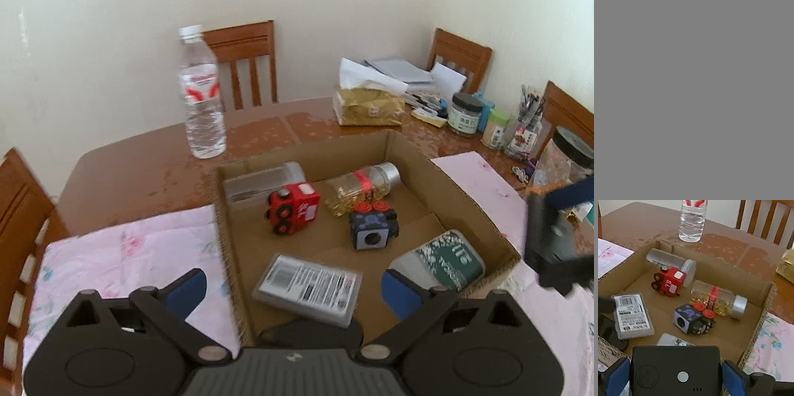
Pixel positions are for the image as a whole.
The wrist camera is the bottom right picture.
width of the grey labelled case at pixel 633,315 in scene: 0.05 metres.
